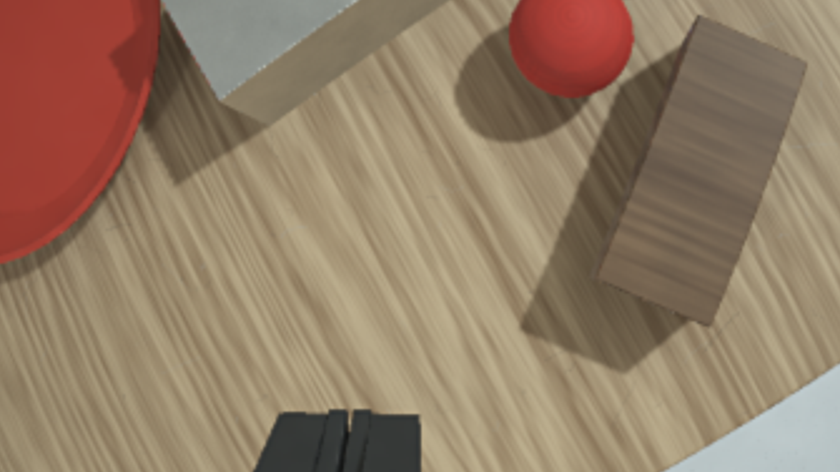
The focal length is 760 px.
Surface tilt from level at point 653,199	0 deg
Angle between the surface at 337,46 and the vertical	0 deg
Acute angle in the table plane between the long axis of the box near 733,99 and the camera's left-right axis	67 deg
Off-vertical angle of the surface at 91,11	90 deg
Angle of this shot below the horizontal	80 deg
